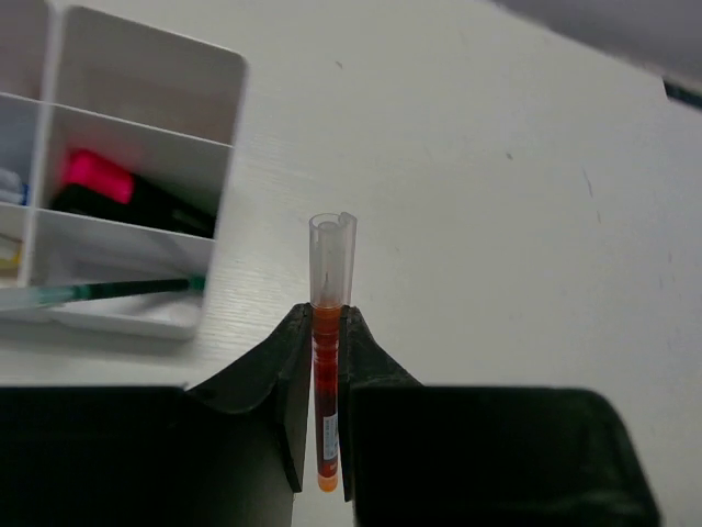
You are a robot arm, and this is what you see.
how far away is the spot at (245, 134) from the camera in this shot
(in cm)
around 38.2 centimeters
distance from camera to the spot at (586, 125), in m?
around 0.531 meters
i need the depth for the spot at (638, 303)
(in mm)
around 468 millimeters
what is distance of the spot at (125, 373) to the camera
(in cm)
around 29.7 centimeters
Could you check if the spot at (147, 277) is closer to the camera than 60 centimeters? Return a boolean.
true
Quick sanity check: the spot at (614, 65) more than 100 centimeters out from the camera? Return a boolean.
false
